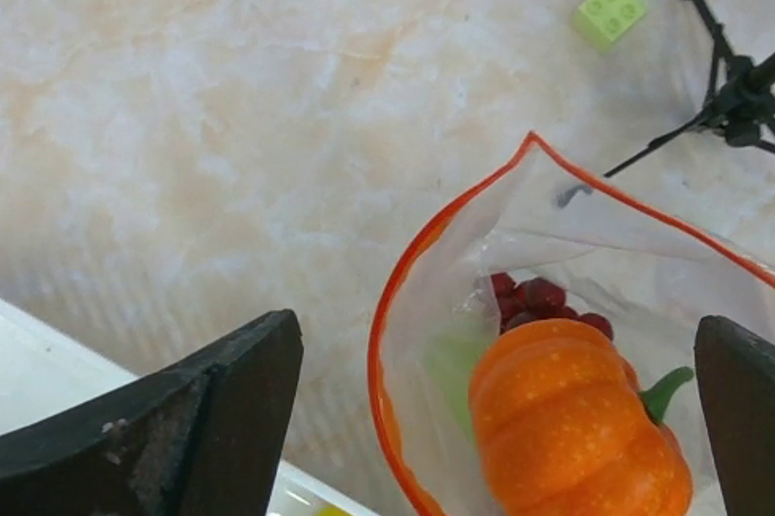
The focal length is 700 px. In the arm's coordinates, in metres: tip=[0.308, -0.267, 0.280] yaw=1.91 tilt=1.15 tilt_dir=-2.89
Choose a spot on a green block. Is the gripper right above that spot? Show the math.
Green block: pixel (610, 10)
Spot straight below the gripper: (405, 398)
Gap right in the image ≈ 0.120 m
Gap up in the image ≈ 0.248 m
Image right, in the arm's axes = (cos(yaw), sin(yaw)) = (cos(1.91), sin(1.91)) = (-0.333, 0.943)
Image up, in the arm's axes = (-sin(yaw), cos(yaw)) = (-0.943, -0.333)
Move = gap right × image right + gap up × image up = 0.120 × (-0.333, 0.943) + 0.248 × (-0.943, -0.333) = (-0.274, 0.031) m
Target = tip + move = (0.308, -0.267) + (-0.274, 0.031) = (0.034, -0.236) m
Distance to move = √((-0.274)² + 0.031²) = 0.276 m
Lined up (within 0.02 m)? 0.276 ≥ 0.02, so no
